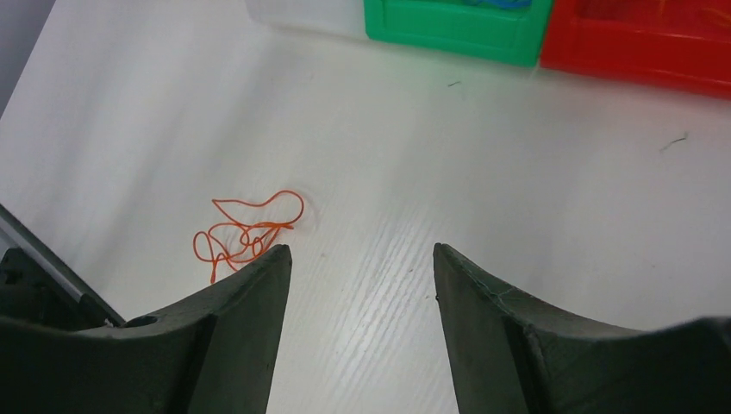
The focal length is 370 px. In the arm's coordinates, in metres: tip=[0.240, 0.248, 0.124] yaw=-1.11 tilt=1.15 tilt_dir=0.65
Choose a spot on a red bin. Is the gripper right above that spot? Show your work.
Red bin: at (638, 43)
Going straight down, the gripper lands at: (428, 268)
Gap right in the image ~ 0.125 m
Gap up in the image ~ 0.109 m
Image right, in the arm's axes = (cos(yaw), sin(yaw)) = (cos(-1.11), sin(-1.11)) = (0.445, -0.896)
Image up, in the arm's axes = (-sin(yaw), cos(yaw)) = (0.896, 0.445)
Move = gap right * image right + gap up * image up = 0.125 * (0.445, -0.896) + 0.109 * (0.896, 0.445) = (0.153, -0.063) m
New position = tip + move = (0.240, 0.248) + (0.153, -0.063) = (0.393, 0.185) m
Length of the move = sqrt(0.153**2 + (-0.063)**2) = 0.165 m
Lined up (within 0.02 m)? 0.165 >= 0.02, so no
